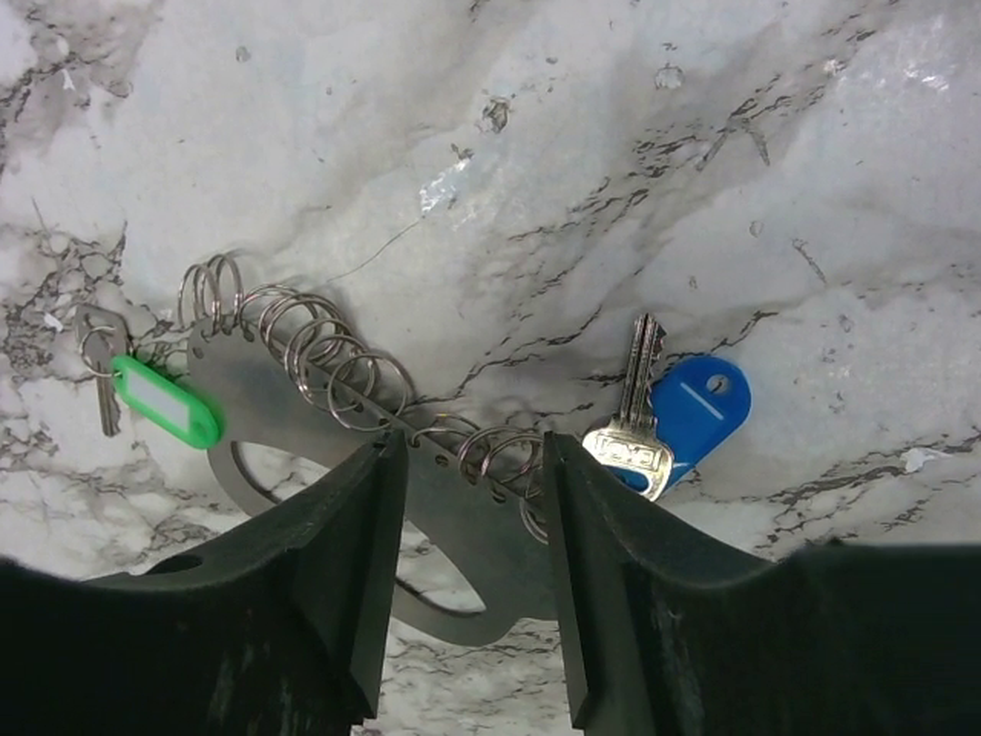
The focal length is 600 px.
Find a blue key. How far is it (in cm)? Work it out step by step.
Position in the image: (702, 399)
Edge pixels: (659, 438), (738, 369)
Span in pixels = √((738 - 659)² + (438 - 369)²) = 105 px
Physical span ≈ 2.7 cm
Depth = focal length · physical span / span in pixels = 600 · 2.7 / 105 = 15.4 cm
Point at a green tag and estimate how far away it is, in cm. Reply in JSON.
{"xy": [175, 410], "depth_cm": 20.9}
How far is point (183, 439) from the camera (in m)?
0.213
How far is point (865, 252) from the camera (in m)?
0.134
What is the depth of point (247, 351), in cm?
19.6
